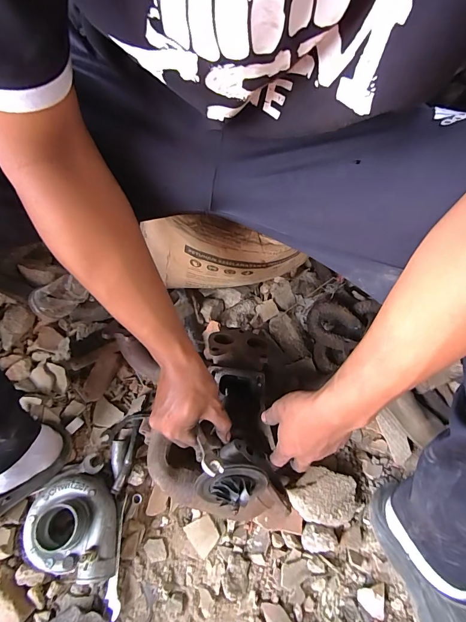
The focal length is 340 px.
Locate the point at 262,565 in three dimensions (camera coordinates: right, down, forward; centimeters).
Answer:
(4.3, 37.8, 50.1)

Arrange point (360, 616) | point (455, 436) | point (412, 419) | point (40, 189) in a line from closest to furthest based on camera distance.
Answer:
point (40, 189) < point (455, 436) < point (360, 616) < point (412, 419)

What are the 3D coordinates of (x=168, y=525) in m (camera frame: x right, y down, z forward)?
(-0.102, 0.336, 0.529)

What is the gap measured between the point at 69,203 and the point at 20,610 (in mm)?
544

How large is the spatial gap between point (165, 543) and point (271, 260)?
46.4 centimetres

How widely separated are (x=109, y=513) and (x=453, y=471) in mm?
466

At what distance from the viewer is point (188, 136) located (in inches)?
13.03

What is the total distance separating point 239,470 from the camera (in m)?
0.43

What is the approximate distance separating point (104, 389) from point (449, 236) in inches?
22.40

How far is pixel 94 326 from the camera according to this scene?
631mm

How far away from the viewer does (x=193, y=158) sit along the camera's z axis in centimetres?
33.8

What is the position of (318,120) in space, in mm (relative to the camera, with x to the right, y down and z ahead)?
(64, -141, 251)

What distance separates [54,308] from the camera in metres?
0.64

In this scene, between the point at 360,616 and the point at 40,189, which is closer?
the point at 40,189

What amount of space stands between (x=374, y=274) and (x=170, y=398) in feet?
0.88

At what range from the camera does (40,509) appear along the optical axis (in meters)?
0.50

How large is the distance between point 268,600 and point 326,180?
565 millimetres

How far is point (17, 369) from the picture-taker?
2.012 feet

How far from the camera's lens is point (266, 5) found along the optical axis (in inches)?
6.62

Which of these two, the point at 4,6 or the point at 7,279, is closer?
the point at 4,6

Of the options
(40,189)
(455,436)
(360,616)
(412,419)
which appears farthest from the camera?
(412,419)

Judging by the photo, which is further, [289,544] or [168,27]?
[289,544]

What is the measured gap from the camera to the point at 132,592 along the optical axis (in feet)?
1.61
